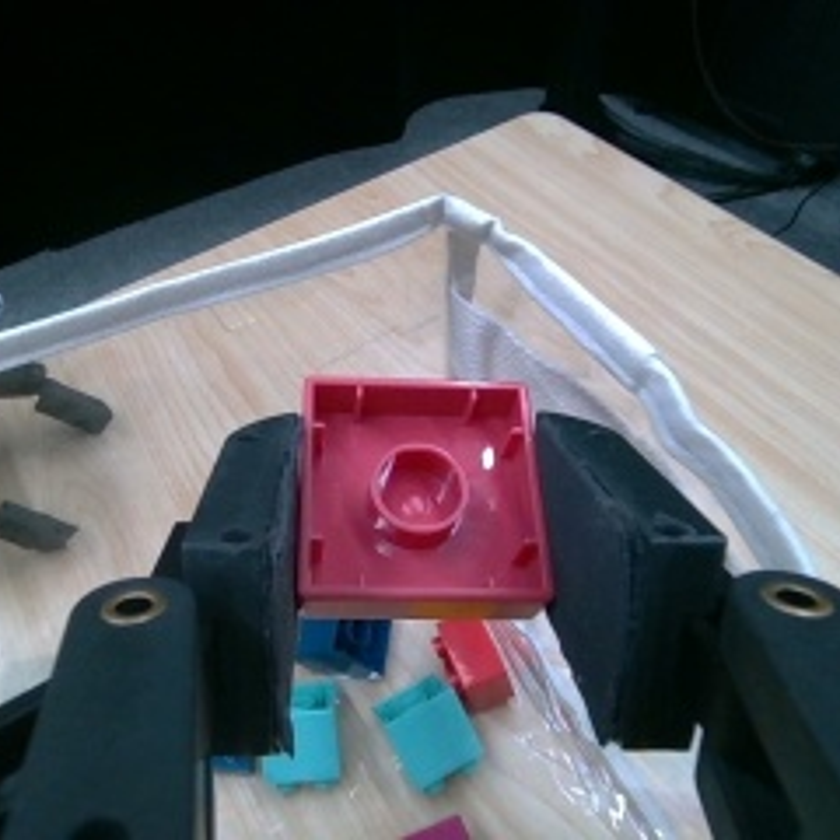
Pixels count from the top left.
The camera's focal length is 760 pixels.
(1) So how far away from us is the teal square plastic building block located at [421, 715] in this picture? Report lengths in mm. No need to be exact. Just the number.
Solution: 298
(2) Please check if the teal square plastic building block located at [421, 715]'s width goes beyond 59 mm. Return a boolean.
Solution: False
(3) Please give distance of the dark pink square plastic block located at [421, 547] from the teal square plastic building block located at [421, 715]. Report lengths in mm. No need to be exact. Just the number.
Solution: 227
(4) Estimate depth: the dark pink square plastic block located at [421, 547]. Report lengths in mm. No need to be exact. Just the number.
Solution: 96
